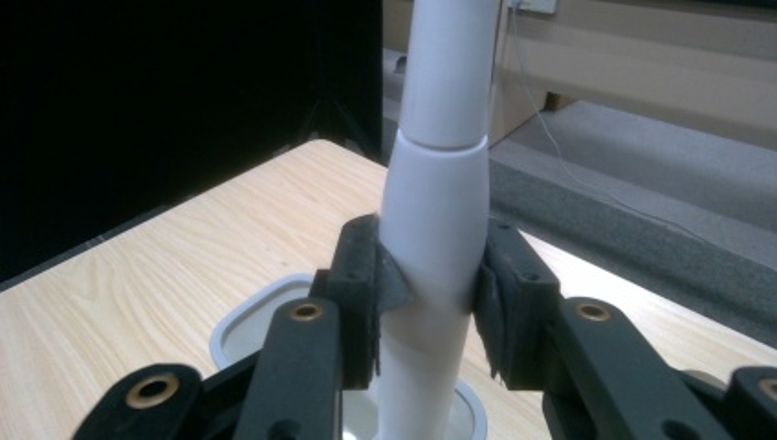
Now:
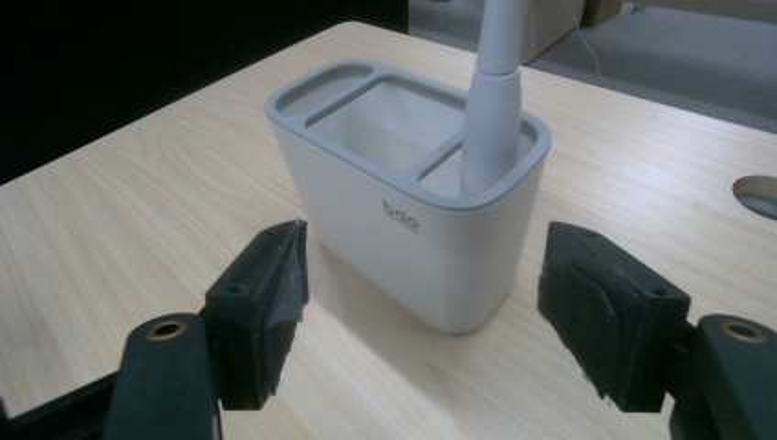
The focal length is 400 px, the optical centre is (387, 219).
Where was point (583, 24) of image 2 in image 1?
[546, 109]
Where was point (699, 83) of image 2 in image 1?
[650, 173]
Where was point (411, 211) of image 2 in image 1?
out of view
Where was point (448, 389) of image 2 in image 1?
out of view
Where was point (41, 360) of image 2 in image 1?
out of view
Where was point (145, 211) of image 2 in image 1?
[83, 378]
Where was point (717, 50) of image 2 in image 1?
[664, 142]
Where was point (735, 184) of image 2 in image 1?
hidden
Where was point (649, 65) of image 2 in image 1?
[606, 152]
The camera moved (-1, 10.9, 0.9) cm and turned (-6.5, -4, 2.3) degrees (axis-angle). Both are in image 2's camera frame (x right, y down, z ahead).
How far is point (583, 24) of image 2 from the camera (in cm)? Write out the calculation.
In image 1: (546, 109)
Lens distortion: small
Without the rotation = (546, 109) rotated by (6.5, 4, -2.3) degrees = (581, 47)
Parallax in y = 47 - 24 = 23 px
Pixels from centre = 47 - 219 = -172 px
Depth = (focal length * move down - pixels from centre * move ahead) / parallax = (400 * 10.9 - (-172) * 0.9) / 23 = (4360 - (-154.8)) / 23 = 4514.8 / 23 = 196.3 cm
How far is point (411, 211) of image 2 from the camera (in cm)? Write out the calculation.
In image 1: out of view, so can't triangulate
Estimated depth ≈ 16.9 cm
